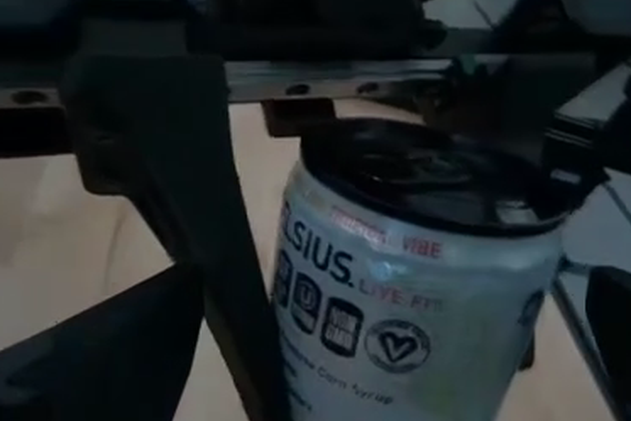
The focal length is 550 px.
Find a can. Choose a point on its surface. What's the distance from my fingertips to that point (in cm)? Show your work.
Where the fingertips would meet: at (409, 295), depth ≈ 11.0 cm
Can: at (420, 235), depth ≈ 9.3 cm
Forward = object depth - fingertip depth = 9.3 - 11.0 = -1.7 cm
Right of the fingertips ≈ 0.0 cm
Down from the fingertips ≈ -1.3 cm
Total distance = sqrt(forward^2 + right^2 + down^2) = sqrt((-1.7)^2 + 0.0^2 + (-1.3)^2) = 2.1 cm
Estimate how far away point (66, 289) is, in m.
0.283
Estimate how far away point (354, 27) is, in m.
0.137
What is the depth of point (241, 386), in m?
0.114
